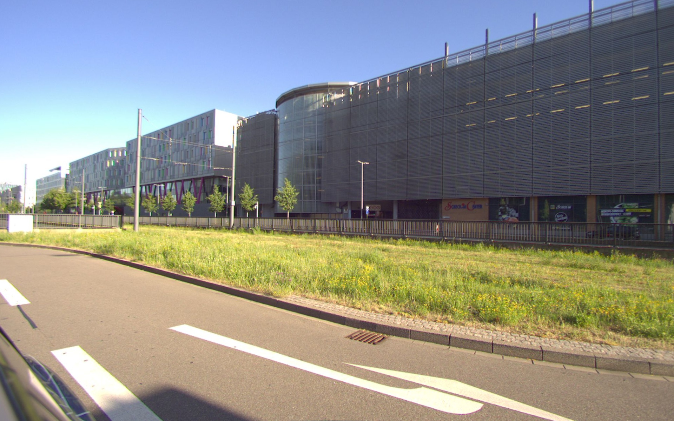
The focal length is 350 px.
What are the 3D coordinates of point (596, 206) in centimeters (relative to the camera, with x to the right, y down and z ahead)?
(2755, -26, 3643)

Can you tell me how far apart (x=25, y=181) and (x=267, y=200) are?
4110 centimetres

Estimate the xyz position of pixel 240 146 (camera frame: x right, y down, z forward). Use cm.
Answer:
(-2036, -1366, 7846)

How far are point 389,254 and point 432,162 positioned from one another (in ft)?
117

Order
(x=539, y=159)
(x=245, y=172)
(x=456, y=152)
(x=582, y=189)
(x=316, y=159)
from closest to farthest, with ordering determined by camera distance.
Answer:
(x=582, y=189)
(x=539, y=159)
(x=456, y=152)
(x=316, y=159)
(x=245, y=172)

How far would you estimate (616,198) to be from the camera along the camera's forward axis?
35377 mm

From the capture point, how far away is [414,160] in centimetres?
4977

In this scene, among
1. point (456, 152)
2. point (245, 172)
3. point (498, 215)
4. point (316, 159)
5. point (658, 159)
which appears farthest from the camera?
point (245, 172)

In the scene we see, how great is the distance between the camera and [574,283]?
816 cm

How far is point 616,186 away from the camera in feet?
114

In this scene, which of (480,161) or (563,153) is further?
(480,161)

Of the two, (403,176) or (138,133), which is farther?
(403,176)

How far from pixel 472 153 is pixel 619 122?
47.4 ft

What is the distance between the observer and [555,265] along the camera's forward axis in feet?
39.2

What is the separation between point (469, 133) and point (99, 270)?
144 ft

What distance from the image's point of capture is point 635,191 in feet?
111

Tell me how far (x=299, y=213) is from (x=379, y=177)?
1779 centimetres

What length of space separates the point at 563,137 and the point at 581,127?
1834 millimetres

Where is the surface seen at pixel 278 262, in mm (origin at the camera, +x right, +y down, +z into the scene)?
(-1544, 1517, 10228)

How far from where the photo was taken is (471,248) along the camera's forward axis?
17524 mm

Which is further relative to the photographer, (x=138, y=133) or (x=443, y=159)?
(x=443, y=159)

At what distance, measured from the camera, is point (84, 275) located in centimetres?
891

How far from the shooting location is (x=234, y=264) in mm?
9239
